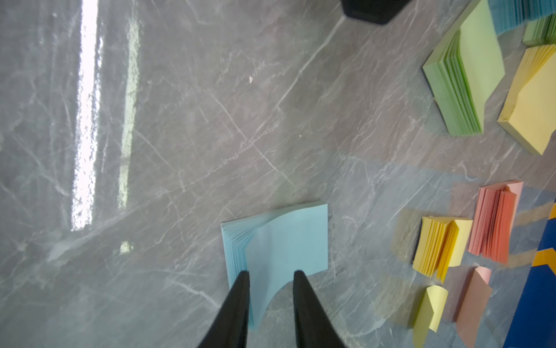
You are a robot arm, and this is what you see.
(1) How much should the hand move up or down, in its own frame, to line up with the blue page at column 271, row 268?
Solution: down: 2.5 centimetres
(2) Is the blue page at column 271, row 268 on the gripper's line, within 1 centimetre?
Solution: no
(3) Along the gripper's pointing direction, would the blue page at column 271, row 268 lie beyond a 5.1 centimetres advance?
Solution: no
